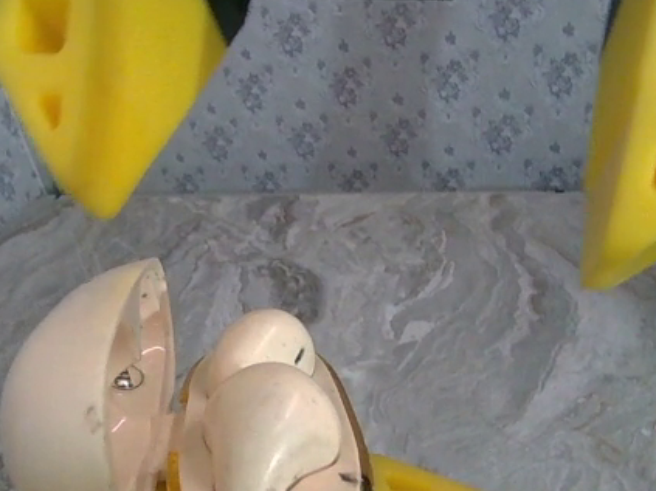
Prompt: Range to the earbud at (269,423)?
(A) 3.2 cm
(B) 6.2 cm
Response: B

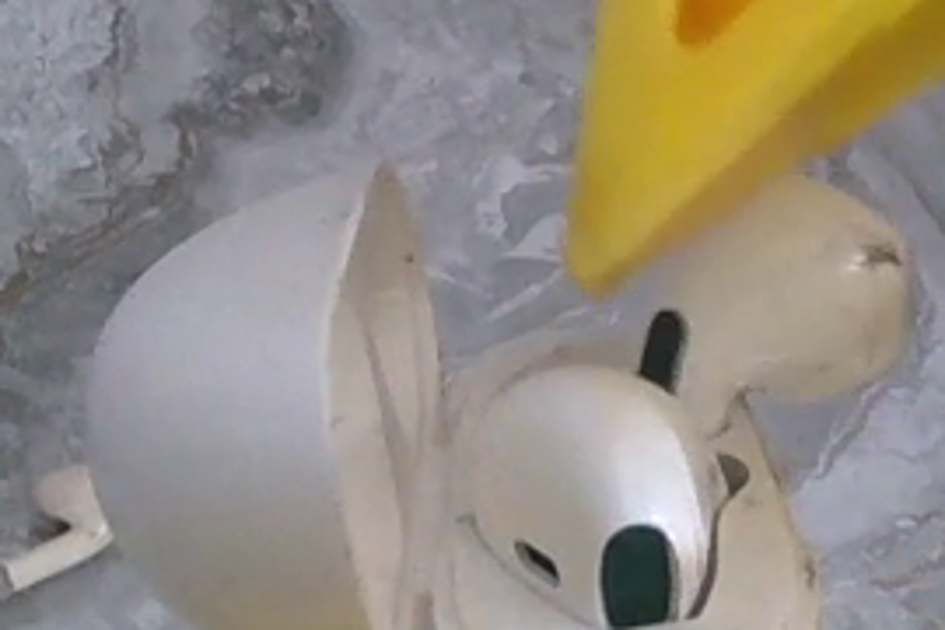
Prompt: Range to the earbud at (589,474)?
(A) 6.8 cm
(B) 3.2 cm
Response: A

